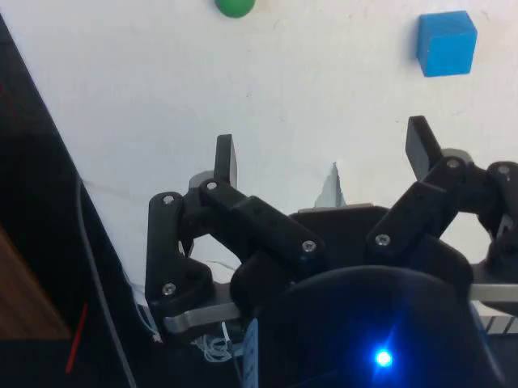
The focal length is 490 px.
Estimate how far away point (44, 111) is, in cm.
162.1
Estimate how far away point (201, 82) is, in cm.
60.8
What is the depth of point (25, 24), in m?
0.558
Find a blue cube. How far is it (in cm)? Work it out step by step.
Location: (445, 43)
Edge pixels: (415, 46), (476, 41)
Size in the image = √((476 - 415)² + (46 - 41)²) = 61 px
True size ≈ 6.8 cm
Distance = focal length · true size / size in the image = 490 · 6.8 / 61 = 54.6 cm
